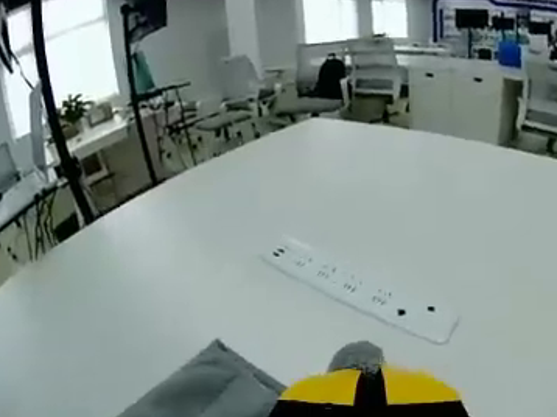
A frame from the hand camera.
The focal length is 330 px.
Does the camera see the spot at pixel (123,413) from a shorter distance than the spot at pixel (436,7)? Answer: yes
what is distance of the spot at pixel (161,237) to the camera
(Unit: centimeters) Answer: 58.7 cm
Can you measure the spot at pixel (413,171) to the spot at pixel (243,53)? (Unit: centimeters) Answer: 404.4 cm
